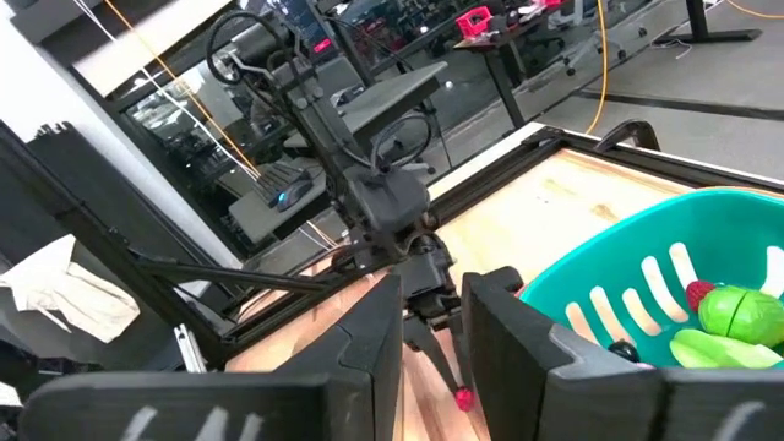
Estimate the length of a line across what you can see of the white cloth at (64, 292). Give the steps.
True size ≈ 43.4 cm
Edges: (30, 257), (110, 339)
Size in the image = √((110 - 30)² + (339 - 257)²) = 115 px
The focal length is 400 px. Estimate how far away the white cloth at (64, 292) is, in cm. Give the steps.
Distance from the camera = focal length × true size / size in the image = 400 × 43.4 / 115 = 151.0 cm
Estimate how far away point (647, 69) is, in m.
2.70
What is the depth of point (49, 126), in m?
2.74
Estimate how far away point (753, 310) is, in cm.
28.7
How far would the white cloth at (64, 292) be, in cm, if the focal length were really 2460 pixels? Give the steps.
Distance from the camera = focal length × true size / size in the image = 2460 × 43.4 / 115 = 928.4 cm
